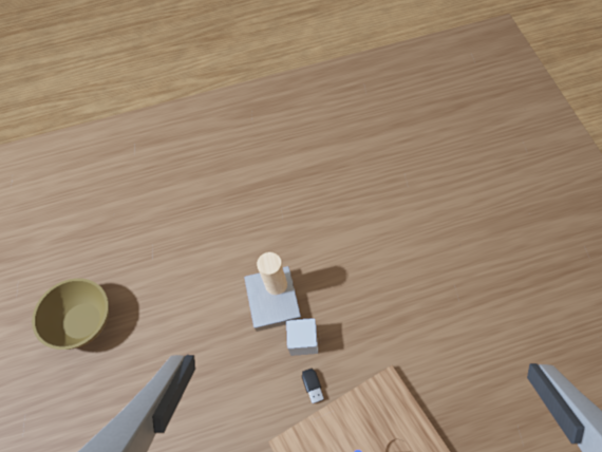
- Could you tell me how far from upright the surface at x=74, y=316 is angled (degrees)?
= 90
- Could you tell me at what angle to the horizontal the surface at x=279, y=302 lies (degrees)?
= 0
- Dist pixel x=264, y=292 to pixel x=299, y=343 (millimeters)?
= 77
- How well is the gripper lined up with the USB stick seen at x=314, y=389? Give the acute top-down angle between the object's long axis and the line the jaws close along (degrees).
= 69
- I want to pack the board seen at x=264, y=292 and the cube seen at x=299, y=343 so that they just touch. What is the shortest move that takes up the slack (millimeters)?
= 7
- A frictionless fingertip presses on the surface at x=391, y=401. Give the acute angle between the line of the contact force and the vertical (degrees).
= 0
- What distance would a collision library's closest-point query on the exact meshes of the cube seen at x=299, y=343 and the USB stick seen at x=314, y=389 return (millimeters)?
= 16
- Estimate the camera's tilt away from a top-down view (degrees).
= 30
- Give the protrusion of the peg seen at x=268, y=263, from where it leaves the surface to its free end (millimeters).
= 55
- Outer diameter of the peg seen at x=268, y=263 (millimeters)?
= 24
